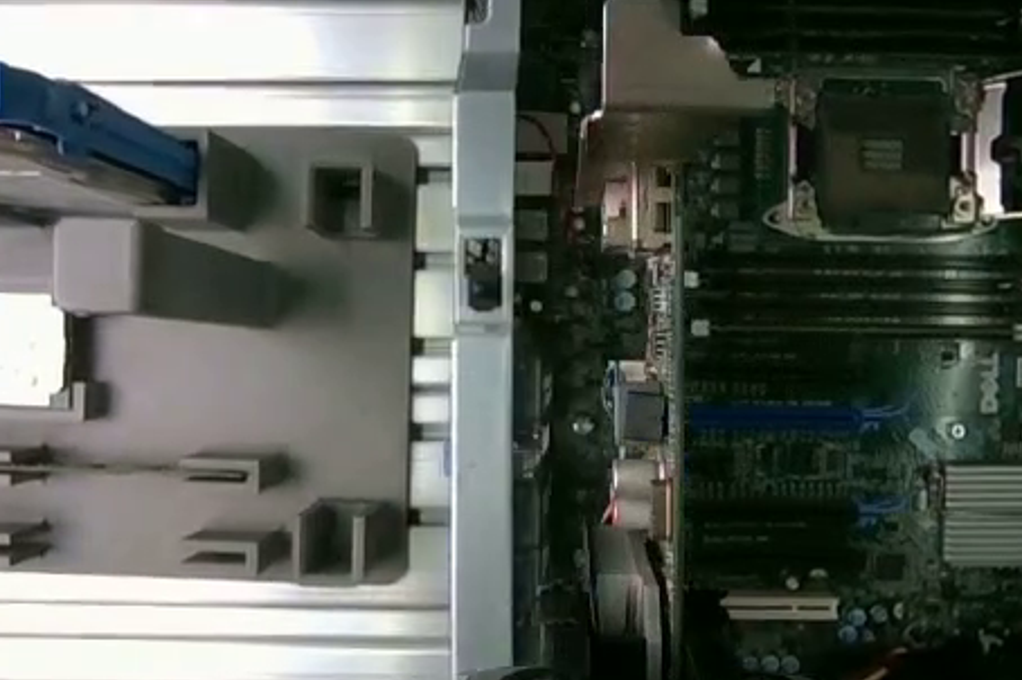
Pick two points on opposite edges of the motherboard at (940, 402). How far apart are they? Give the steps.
Real size ≈ 24.9 cm
Endpoints: (933, 64), (945, 635)
Apparent size = sqrt((945 - 933)^2 + (635 - 64)^2) = 571 px
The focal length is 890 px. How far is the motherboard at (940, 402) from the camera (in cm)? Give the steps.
Distance = focal length * real size / apparent size = 890 * 24.9 / 571 = 38.8 cm
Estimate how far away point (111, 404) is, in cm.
40.2
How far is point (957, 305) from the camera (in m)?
0.382
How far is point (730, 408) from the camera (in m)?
0.384
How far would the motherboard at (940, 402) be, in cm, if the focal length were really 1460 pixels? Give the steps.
Distance = focal length * real size / apparent size = 1460 * 24.9 / 571 = 63.7 cm
